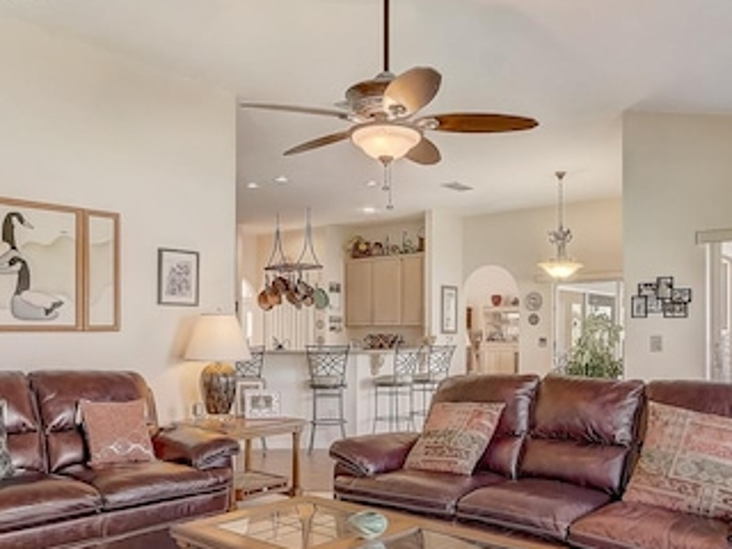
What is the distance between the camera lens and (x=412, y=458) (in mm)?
3912

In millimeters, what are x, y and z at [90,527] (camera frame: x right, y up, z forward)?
(-1348, -1241, 3604)

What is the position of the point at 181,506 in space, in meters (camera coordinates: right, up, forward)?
(-0.99, -1.26, 3.98)

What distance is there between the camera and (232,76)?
5.35m

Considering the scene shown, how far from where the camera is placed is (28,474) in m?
3.93

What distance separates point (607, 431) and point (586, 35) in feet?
6.69

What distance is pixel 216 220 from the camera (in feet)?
18.6

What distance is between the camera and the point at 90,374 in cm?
452

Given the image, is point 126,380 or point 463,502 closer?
point 463,502

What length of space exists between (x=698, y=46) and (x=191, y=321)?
3.71 metres

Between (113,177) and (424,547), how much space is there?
3.52 metres

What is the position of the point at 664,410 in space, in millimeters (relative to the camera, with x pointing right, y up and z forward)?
(1392, -637, 3405)

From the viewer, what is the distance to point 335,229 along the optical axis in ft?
36.3

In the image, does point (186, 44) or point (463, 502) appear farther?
point (186, 44)

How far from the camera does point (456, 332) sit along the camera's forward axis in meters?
9.93

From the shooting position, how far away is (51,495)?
351 centimetres

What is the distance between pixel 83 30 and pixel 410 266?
5959mm

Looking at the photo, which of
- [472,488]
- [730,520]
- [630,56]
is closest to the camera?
[730,520]

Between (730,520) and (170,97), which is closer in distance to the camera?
(730,520)

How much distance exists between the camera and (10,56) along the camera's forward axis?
4.62 m

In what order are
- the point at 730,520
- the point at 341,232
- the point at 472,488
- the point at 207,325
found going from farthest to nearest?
the point at 341,232 → the point at 207,325 → the point at 472,488 → the point at 730,520

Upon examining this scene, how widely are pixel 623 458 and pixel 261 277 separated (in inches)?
349

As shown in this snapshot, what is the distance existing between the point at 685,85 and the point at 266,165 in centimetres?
407
